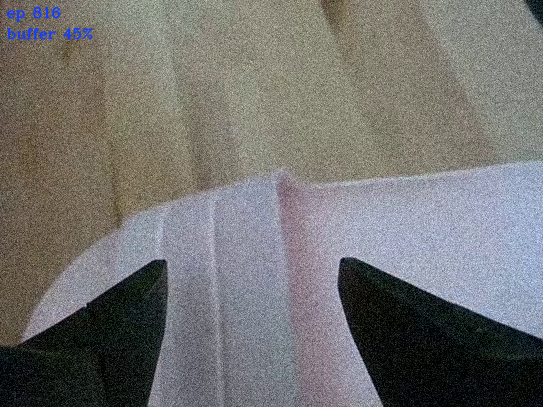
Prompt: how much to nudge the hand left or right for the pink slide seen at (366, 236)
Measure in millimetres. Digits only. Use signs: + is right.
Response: +51

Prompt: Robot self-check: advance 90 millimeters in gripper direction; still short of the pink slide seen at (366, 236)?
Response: no

